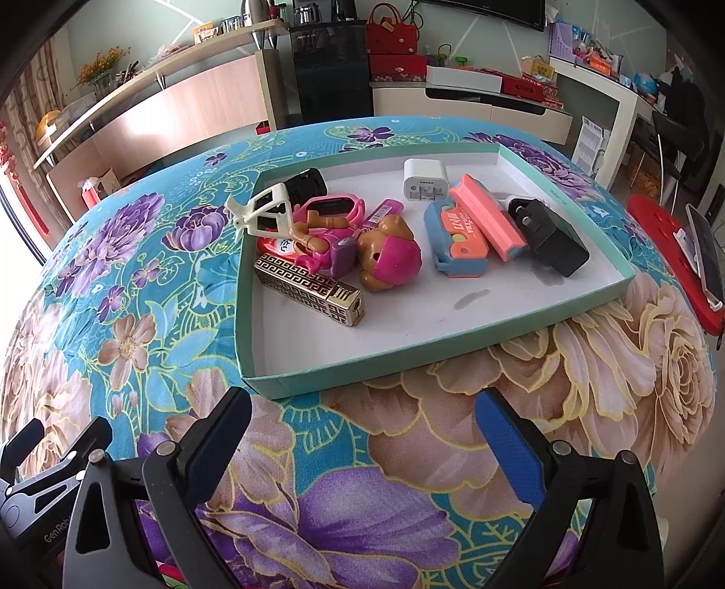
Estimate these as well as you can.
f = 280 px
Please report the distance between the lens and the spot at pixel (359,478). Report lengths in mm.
Approximately 118 millimeters.

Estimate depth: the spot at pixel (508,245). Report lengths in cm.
Maybe 16.5 centimeters.

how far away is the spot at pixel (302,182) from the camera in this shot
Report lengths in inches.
It's about 9.1 inches away.

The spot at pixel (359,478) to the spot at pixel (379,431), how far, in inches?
My estimate is 1.1 inches.

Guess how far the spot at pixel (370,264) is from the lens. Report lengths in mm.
About 163 millimeters.

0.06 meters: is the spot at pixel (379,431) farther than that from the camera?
yes

